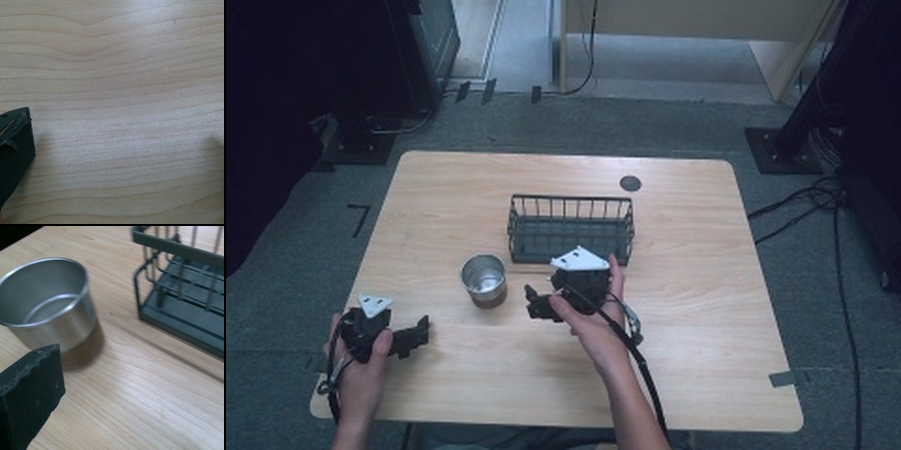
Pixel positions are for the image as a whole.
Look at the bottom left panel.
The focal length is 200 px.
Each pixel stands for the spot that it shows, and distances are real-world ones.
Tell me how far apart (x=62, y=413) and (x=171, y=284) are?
6.81 inches

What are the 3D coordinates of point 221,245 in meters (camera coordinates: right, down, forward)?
(0.172, -0.147, 0.296)

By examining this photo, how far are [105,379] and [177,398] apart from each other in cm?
7.1

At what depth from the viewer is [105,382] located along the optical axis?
0.201 meters

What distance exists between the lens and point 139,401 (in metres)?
0.182

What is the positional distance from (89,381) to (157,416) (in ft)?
0.243

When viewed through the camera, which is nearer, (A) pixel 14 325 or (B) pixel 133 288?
(A) pixel 14 325

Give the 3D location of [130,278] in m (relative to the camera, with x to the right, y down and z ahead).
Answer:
(0.026, -0.083, 0.284)

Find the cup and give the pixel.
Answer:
(44, 301)

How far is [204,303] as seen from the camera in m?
0.203

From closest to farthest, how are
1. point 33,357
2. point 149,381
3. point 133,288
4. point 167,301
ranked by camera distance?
point 33,357
point 149,381
point 167,301
point 133,288

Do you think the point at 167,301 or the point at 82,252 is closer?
the point at 167,301

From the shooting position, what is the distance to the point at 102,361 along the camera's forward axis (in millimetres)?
215

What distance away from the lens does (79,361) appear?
0.673 feet

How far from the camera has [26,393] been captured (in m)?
0.069

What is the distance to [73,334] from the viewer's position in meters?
0.167

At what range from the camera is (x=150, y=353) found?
209 millimetres

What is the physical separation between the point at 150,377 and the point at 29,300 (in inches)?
5.37
